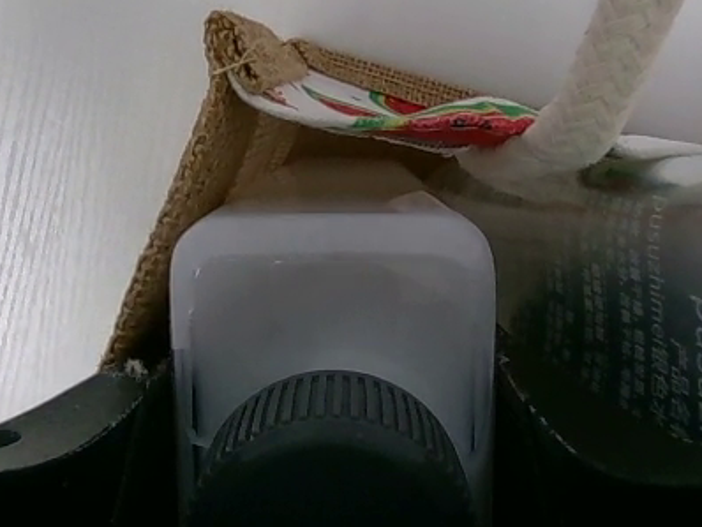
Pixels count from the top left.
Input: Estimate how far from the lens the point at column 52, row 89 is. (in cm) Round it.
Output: Around 25 cm.
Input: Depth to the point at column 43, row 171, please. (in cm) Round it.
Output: Around 25 cm.
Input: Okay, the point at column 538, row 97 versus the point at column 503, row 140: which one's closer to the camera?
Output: The point at column 503, row 140.
